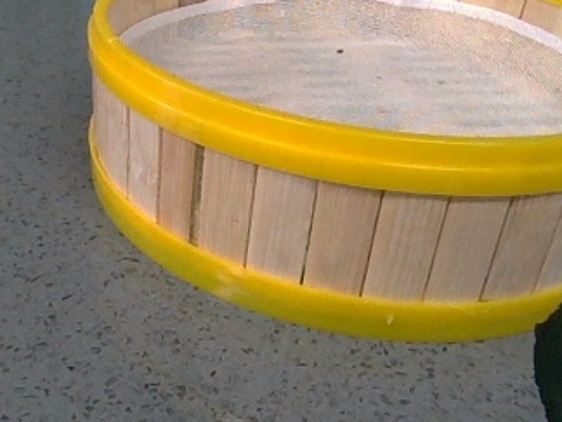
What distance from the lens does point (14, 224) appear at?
238 mm

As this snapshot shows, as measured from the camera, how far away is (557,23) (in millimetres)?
331

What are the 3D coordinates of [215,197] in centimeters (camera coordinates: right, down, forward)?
(-1.9, -0.4, 20.3)

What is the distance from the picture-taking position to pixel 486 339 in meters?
0.220

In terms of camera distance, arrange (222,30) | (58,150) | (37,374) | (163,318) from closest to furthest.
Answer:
(37,374) < (163,318) < (58,150) < (222,30)

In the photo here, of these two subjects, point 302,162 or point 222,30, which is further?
point 222,30

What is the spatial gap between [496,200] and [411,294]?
3.5cm

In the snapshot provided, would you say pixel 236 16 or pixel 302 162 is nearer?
pixel 302 162

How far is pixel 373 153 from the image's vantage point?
183 millimetres

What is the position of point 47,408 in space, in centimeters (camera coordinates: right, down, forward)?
(-6.0, 5.1, 17.3)

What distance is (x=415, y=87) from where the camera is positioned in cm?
31.7

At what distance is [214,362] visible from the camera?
0.644 ft

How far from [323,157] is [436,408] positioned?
7.4cm

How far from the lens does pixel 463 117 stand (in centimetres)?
29.4

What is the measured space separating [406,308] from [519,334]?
42 millimetres

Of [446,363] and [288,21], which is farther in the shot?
[288,21]

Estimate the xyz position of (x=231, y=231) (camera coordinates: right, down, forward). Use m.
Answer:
(-0.015, 0.006, 0.207)

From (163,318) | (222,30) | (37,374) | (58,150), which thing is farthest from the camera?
(222,30)

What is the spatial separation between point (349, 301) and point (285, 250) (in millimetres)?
24

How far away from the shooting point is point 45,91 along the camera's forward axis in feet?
1.113

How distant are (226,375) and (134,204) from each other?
69mm

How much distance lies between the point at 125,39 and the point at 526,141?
17.0 cm

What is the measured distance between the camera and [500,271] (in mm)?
209
